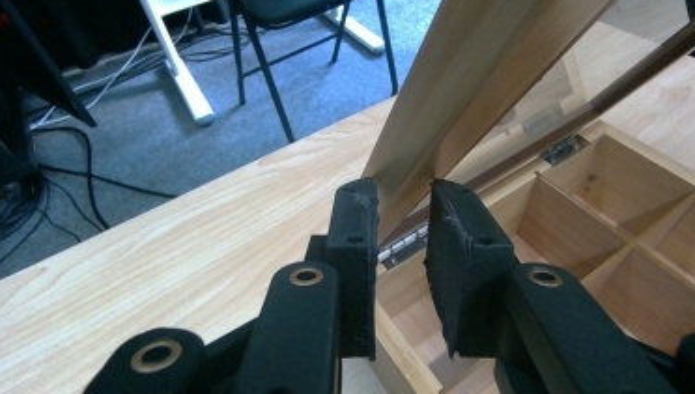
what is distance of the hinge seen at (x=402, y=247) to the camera It's roughly 9.3 inches from the lens.
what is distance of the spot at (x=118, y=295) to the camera It's roughly 12.6 inches from the lens.
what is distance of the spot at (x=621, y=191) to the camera It's roughly 11.4 inches from the lens.
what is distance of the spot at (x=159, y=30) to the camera It's roughly 59.1 inches from the lens.
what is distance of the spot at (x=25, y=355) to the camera It's roughly 11.6 inches from the lens.
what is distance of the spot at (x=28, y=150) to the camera It's roughly 52.1 inches from the lens.
